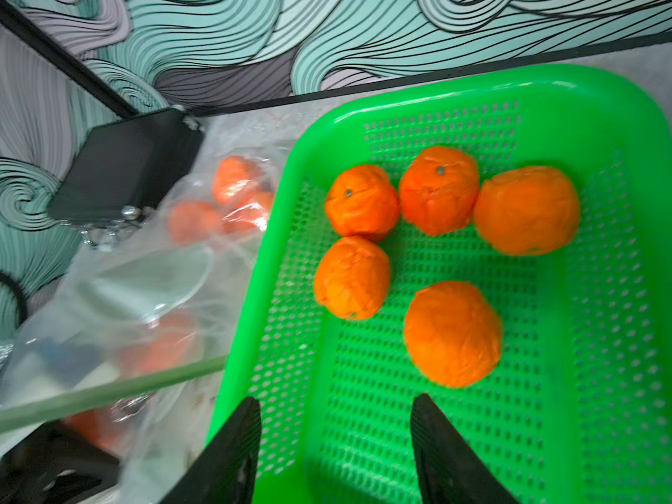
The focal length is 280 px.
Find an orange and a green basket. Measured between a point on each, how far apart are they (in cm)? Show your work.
Orange: at (452, 326), depth ~ 19.6 cm
Green basket: at (592, 418), depth ~ 18.5 cm
Offset across the image ~ 10.2 cm
Depth offset = 19.6 - 18.5 = 1.1 cm
Distance = sqrt(offset across the image**2 + depth offset**2) = sqrt(10.2**2 + 1.1**2) = 10.3 cm
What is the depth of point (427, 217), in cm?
25.1
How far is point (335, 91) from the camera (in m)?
0.469
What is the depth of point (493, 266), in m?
0.255
